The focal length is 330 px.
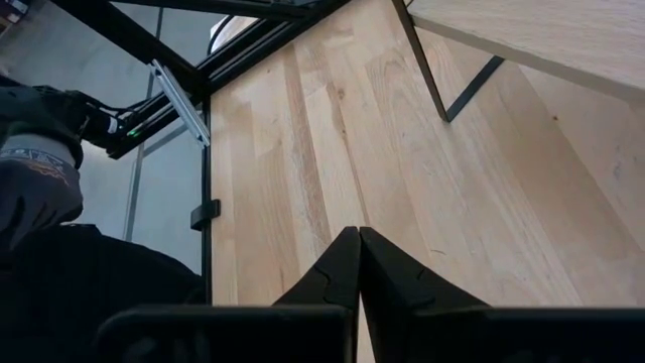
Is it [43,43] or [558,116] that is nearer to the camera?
[558,116]

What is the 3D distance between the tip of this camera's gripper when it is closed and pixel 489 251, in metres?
0.21

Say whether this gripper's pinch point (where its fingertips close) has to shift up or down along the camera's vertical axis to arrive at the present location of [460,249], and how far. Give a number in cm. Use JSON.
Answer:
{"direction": "down", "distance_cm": 3.9}

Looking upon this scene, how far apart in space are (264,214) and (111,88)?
130.73 inches

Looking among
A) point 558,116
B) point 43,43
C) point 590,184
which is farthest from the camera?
point 43,43

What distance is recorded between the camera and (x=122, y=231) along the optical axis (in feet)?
7.11

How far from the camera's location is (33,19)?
499.8cm

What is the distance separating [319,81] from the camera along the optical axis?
1.477 ft

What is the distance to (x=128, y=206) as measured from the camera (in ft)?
7.35

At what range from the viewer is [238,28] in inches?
22.99

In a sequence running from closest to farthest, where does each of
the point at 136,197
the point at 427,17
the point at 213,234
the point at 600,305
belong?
1. the point at 427,17
2. the point at 600,305
3. the point at 213,234
4. the point at 136,197

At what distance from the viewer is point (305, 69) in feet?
1.56

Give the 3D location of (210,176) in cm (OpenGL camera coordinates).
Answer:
(-17.7, 1.1, -50.6)

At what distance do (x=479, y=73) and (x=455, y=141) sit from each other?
0.256 feet

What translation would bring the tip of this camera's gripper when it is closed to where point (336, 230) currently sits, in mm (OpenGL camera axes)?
(3, -32, -247)

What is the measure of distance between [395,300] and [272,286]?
0.33 meters

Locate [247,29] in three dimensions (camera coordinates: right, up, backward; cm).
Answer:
(-13.0, 26.2, -55.1)

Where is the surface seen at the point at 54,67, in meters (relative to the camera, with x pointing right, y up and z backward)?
(-3.249, 1.413, -3.894)

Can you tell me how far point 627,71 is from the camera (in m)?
0.14

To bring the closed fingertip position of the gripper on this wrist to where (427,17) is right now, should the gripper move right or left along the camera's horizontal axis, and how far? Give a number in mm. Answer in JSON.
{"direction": "right", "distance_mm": 55}

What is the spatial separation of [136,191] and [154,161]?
240mm

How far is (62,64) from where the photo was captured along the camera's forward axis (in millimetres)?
3805

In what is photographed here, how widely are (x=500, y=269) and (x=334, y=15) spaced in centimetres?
40.9

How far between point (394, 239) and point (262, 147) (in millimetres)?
239

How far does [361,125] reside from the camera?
1.269 ft

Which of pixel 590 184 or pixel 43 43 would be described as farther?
pixel 43 43

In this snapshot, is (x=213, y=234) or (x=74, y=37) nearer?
(x=213, y=234)
